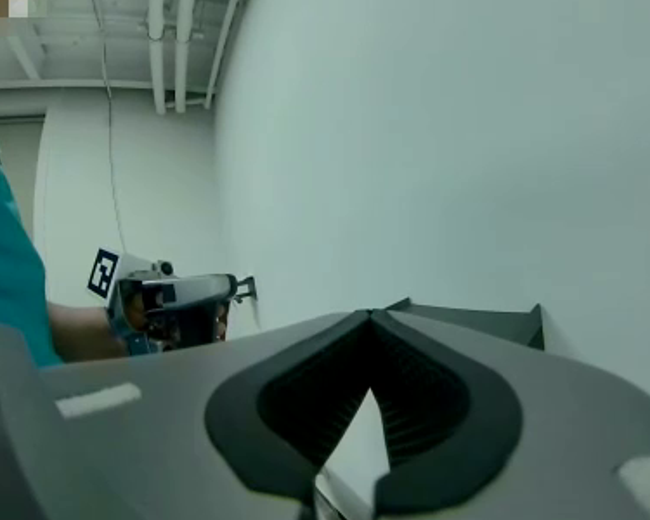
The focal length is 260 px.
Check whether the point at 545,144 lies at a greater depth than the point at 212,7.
No.
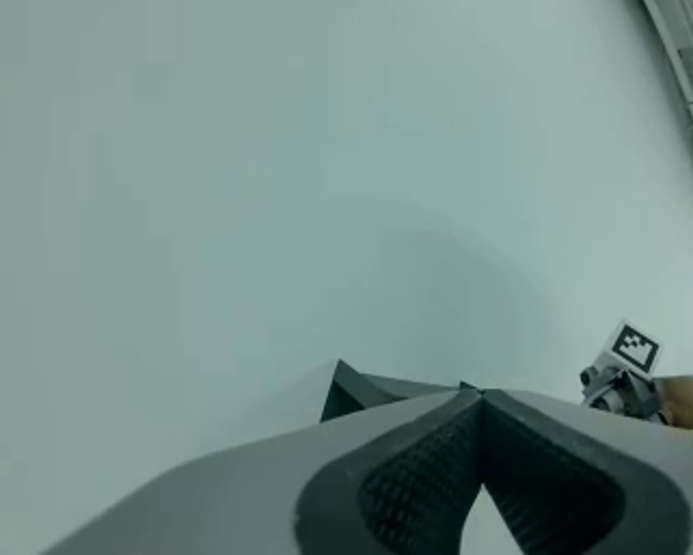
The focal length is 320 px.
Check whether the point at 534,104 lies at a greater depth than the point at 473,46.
Yes.
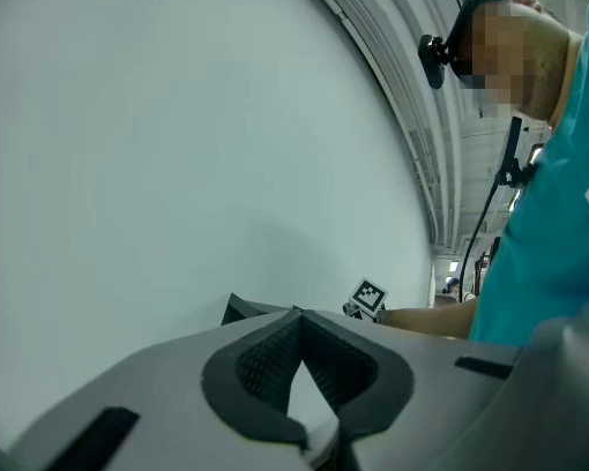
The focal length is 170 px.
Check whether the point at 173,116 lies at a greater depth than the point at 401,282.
No.
